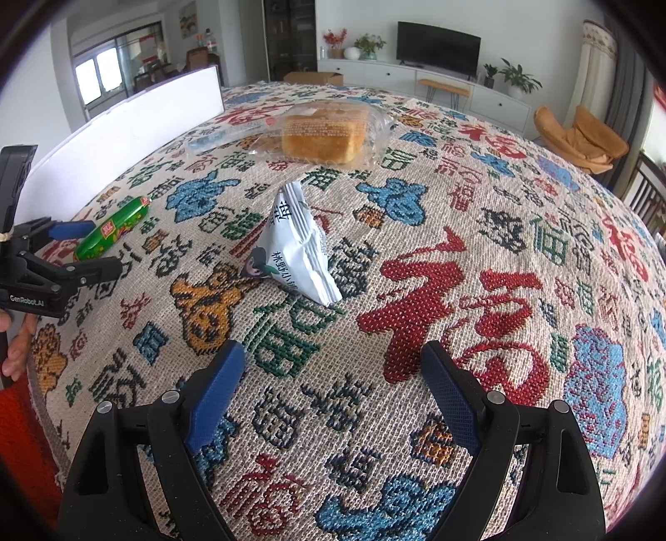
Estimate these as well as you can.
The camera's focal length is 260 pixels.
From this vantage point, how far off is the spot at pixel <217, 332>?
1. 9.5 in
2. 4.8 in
2
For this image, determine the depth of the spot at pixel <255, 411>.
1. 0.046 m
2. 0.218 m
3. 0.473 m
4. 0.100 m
4
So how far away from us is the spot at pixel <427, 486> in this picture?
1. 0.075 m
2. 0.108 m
1
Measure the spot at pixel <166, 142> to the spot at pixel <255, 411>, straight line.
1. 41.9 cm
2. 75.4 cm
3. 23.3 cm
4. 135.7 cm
1
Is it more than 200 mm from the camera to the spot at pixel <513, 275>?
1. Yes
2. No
2
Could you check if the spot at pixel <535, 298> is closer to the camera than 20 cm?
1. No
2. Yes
2
